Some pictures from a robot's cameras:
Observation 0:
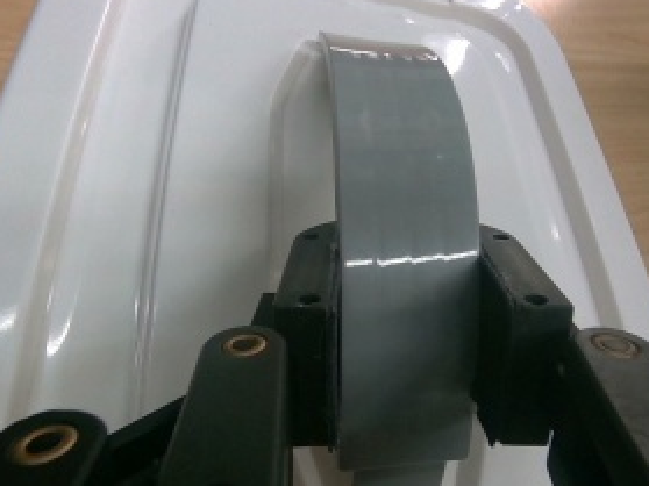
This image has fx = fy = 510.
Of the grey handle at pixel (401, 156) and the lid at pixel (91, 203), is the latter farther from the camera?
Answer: Yep
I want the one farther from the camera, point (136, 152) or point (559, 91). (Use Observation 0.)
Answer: Point (559, 91)
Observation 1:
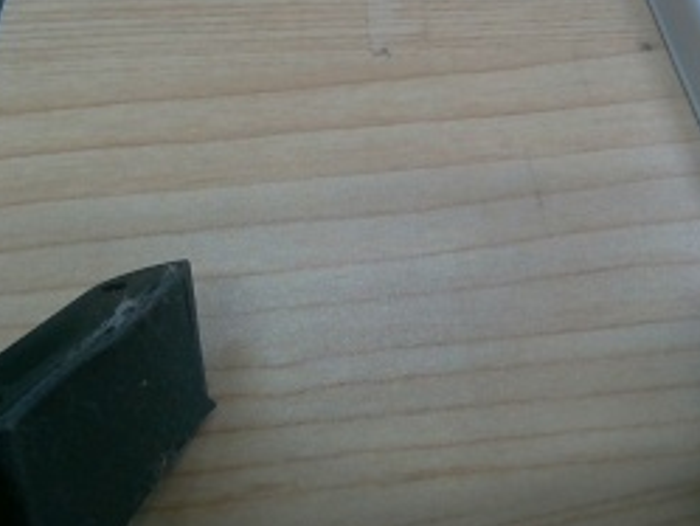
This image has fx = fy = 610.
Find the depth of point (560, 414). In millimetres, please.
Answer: Approx. 94 mm
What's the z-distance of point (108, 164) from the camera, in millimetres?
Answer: Approx. 126 mm
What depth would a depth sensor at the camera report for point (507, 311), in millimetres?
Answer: Approx. 103 mm
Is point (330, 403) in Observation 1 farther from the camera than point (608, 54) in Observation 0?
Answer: Nope
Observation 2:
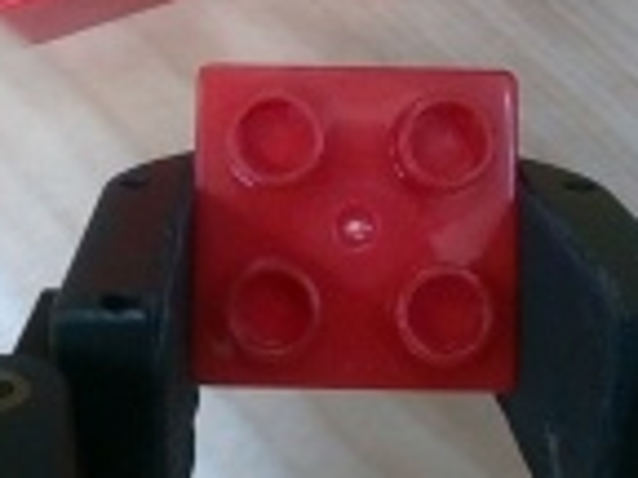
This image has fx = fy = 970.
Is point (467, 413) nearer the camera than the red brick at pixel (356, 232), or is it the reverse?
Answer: The red brick at pixel (356, 232)
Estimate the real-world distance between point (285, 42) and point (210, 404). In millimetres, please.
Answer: Approx. 57 mm
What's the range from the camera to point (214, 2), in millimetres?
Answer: Approx. 150 mm
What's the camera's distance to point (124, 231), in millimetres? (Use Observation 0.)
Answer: Approx. 133 mm
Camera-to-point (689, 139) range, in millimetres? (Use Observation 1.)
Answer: Approx. 112 mm
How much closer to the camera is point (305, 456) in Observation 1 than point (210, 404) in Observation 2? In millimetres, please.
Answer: 50 mm
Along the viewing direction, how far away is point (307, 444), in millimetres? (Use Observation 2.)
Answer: Approx. 146 mm
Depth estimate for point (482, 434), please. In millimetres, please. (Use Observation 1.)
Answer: Approx. 95 mm
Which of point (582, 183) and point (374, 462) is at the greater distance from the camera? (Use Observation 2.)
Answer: Point (374, 462)
